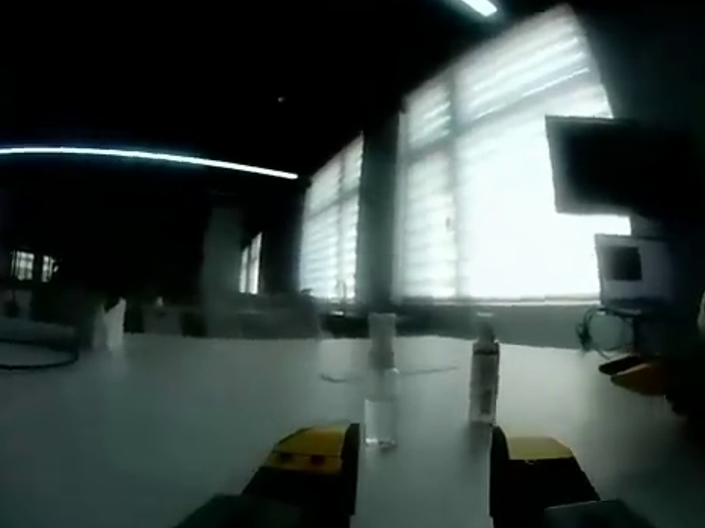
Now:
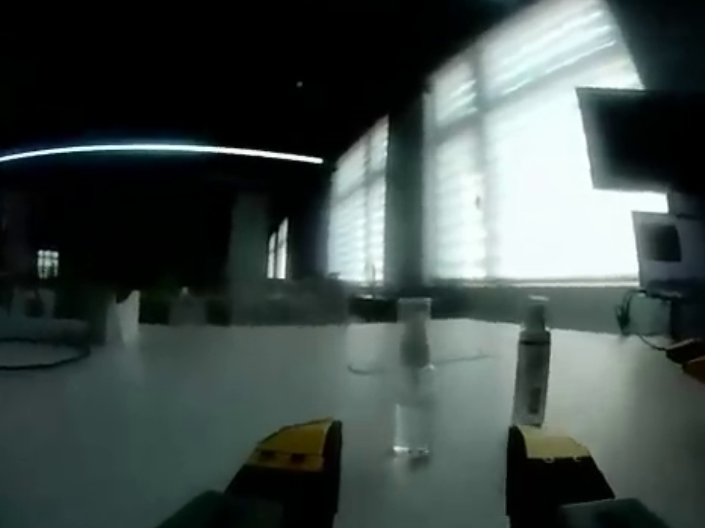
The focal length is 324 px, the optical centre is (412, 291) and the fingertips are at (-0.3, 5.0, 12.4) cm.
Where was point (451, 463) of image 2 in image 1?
[417, 464]
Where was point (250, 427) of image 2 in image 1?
[237, 434]
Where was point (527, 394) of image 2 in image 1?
[479, 396]
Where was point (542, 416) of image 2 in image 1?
[493, 416]
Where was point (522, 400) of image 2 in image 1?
[476, 402]
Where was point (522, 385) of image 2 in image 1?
[476, 389]
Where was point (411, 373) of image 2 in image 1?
[378, 378]
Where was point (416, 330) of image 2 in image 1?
[383, 339]
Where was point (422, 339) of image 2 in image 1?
[388, 347]
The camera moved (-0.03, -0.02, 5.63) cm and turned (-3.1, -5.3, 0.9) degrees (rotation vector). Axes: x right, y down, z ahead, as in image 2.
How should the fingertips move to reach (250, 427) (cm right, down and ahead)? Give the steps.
In image 1: (237, 434)
Lens distortion: too large to triangulate
Estimated depth ≈ 25.4 cm
Right of the camera ≈ -15.0 cm
Down from the camera ≈ 12.6 cm
From the fingertips = (right, down, depth) − fingertips = (-15.0, 12.6, 25.4) − (-0.3, 5.0, 12.4) = (-14.7, 7.6, 13.0) cm
Between the fingers? no
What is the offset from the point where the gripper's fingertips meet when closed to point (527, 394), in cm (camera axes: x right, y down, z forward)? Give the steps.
In image 1: (479, 396)
Lens distortion: too large to triangulate
Estimated depth ≈ 27.4 cm
Right of the camera ≈ 10.6 cm
Down from the camera ≈ 9.4 cm
From the fingertips = (right, down, depth) − fingertips = (10.6, 9.4, 27.4) − (-0.3, 5.0, 12.4) = (10.9, 4.4, 15.0) cm
Between the fingers? no
